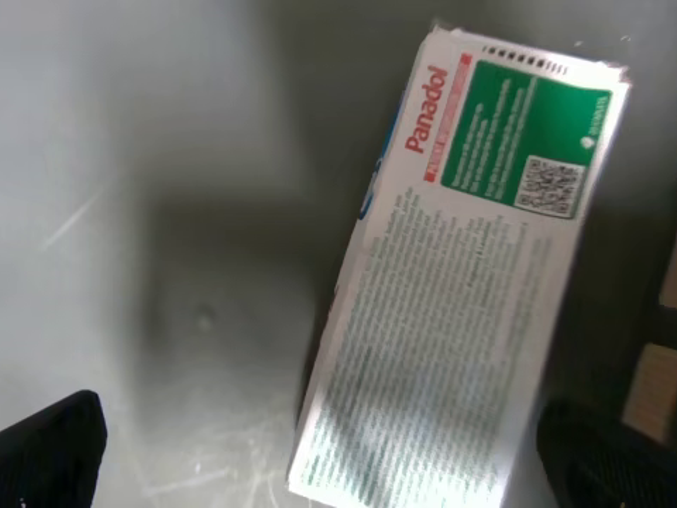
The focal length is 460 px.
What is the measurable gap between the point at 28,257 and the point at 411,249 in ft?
0.374

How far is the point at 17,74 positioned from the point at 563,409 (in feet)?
0.566

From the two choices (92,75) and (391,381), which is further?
(92,75)

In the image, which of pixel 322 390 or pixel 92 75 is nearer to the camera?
pixel 322 390

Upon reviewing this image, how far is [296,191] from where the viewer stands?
13.4 cm

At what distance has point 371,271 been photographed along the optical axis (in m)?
0.117

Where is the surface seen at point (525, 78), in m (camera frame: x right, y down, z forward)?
(0.048, -0.045, 0.120)

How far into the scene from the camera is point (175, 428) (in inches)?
5.22

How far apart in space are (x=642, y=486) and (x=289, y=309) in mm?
89

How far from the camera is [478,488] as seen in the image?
11.3 cm

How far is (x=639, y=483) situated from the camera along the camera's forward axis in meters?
0.068

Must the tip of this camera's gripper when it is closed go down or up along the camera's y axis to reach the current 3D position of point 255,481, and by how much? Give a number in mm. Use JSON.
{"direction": "down", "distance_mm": 32}

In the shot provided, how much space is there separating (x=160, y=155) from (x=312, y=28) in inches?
2.33

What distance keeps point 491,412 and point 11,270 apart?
143mm

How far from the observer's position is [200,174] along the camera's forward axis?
0.135 metres

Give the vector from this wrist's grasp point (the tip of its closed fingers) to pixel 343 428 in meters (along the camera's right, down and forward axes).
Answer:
(0.006, 0.010, 0.020)

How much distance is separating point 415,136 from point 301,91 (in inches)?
1.54

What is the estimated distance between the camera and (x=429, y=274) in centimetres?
11.6

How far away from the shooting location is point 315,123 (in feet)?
0.442

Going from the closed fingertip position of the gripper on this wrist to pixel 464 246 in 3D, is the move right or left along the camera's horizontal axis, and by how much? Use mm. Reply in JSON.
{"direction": "right", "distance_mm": 37}

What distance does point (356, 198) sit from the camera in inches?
5.27

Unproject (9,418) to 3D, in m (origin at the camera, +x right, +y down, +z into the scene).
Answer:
(-0.100, 0.050, 0.134)

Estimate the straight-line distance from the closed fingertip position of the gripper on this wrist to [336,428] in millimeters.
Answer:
22

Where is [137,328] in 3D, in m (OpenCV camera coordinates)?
(-0.060, 0.022, 0.134)
